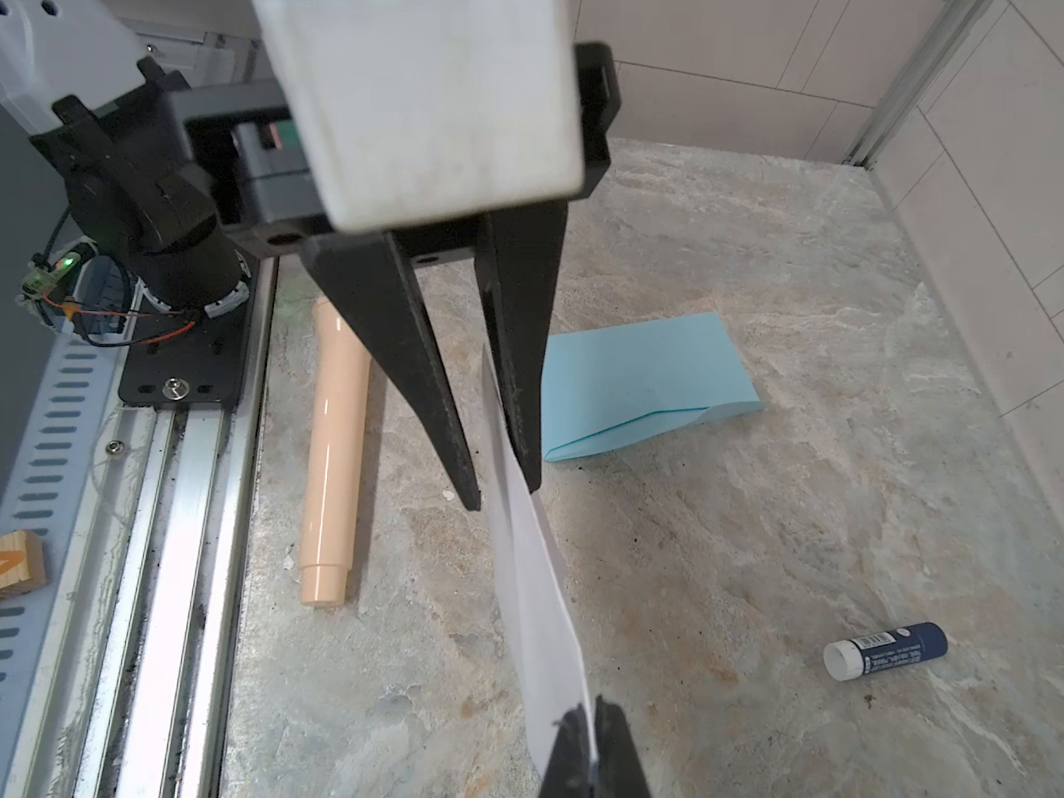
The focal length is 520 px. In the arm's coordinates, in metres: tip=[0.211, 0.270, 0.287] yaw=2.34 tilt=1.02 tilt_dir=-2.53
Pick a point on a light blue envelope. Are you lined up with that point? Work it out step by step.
Light blue envelope: pixel (642, 379)
Going straight down, the gripper lands at: (473, 764)
Error right in the image: about 0.120 m
Error up in the image: about 0.283 m
Image right, in the arm's axes = (cos(yaw), sin(yaw)) = (cos(2.34), sin(2.34)) = (-0.696, 0.718)
Image up, in the arm's axes = (-sin(yaw), cos(yaw)) = (-0.718, -0.696)
Move = error right * image right + error up * image up = 0.120 * (-0.696, 0.718) + 0.283 * (-0.718, -0.696) = (-0.287, -0.111) m
New position = tip + move = (0.211, 0.270) + (-0.287, -0.111) = (-0.076, 0.159) m
Distance to move = sqrt((-0.287)^2 + (-0.111)^2) = 0.308 m
Lined up (within 0.02 m)? 0.308 >= 0.02, so no
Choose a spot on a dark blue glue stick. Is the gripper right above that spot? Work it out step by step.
Dark blue glue stick: pixel (907, 645)
Going straight down, the gripper lands at: (473, 764)
Error right in the image: about 0.316 m
Error up in the image: about 0.070 m
Image right, in the arm's axes = (cos(yaw), sin(yaw)) = (cos(2.34), sin(2.34)) = (-0.696, 0.718)
Image up, in the arm's axes = (-sin(yaw), cos(yaw)) = (-0.718, -0.696)
Move = error right * image right + error up * image up = 0.316 * (-0.696, 0.718) + 0.070 * (-0.718, -0.696) = (-0.270, 0.178) m
New position = tip + move = (0.211, 0.270) + (-0.270, 0.178) = (-0.059, 0.448) m
Distance to move = sqrt((-0.270)^2 + 0.178^2) = 0.323 m
Lined up (within 0.02 m)? 0.323 >= 0.02, so no
